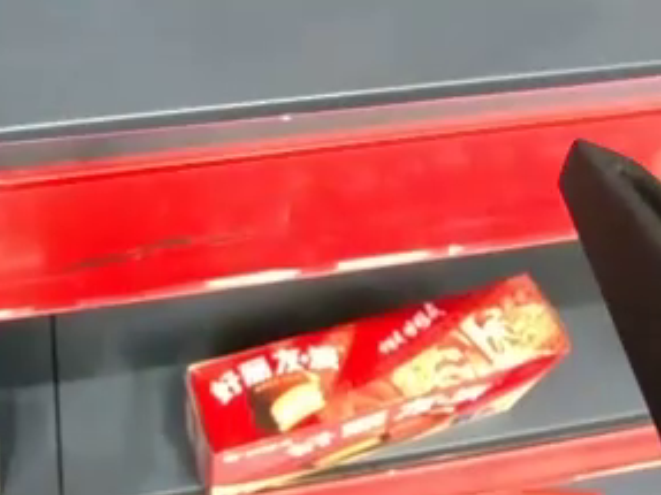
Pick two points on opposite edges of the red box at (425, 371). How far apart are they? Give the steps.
Actual size: about 24.3 cm
Edges: (193, 436), (563, 334)
Size in pixels = sqrt((563 - 193)^2 + (436 - 334)^2) = 384 px
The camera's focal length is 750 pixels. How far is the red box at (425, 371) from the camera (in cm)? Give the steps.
Depth = focal length * actual size / size in pixels = 750 * 24.3 / 384 = 47.5 cm
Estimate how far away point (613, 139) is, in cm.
19.5
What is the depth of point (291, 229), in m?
0.193
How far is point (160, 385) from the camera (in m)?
0.558
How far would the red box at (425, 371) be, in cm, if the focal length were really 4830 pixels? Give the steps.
Depth = focal length * actual size / size in pixels = 4830 * 24.3 / 384 = 305.6 cm
